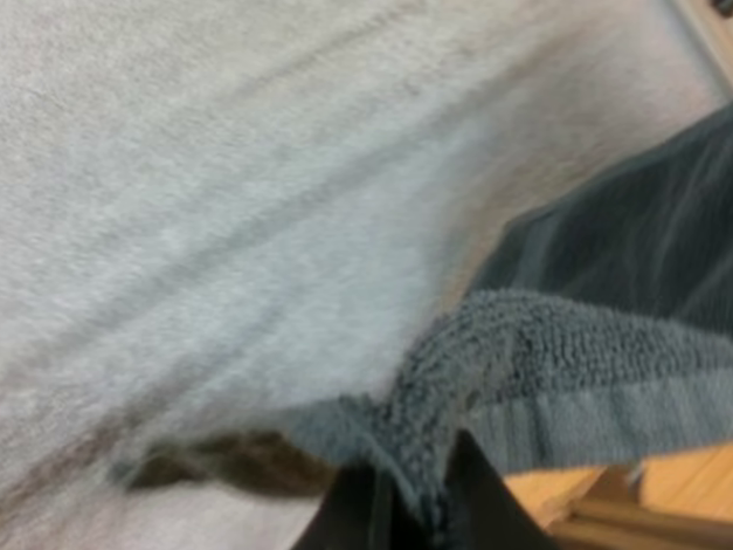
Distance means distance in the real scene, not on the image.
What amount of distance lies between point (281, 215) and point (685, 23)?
35.2cm

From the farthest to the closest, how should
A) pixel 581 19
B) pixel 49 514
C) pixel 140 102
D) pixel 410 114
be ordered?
pixel 581 19
pixel 410 114
pixel 140 102
pixel 49 514

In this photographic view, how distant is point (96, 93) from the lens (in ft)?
1.19

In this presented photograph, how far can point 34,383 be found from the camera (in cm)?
32.5

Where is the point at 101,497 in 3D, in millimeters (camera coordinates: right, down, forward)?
(-120, 101, 326)

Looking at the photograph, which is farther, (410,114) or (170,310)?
(410,114)

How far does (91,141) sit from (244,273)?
0.321ft

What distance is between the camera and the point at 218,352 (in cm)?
35.8

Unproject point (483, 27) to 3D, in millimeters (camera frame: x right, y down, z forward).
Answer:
(75, -159, 463)

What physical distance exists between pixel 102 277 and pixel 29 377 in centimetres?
5.5

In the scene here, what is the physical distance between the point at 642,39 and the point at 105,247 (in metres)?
0.40

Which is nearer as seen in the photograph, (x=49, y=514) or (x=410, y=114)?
(x=49, y=514)

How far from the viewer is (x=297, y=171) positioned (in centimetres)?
39.4

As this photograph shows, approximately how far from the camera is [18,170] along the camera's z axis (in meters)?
0.34

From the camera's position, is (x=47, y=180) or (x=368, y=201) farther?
(x=368, y=201)

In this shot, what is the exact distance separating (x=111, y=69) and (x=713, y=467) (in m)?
0.43

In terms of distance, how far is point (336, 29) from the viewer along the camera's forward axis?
42.2 cm

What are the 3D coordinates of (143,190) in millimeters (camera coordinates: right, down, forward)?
(-111, -42, 361)

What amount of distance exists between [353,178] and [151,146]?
109 millimetres

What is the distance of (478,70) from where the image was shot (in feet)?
1.49

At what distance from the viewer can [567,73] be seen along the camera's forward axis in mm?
482

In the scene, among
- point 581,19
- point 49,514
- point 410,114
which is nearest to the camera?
point 49,514

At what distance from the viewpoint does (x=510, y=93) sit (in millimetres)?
461
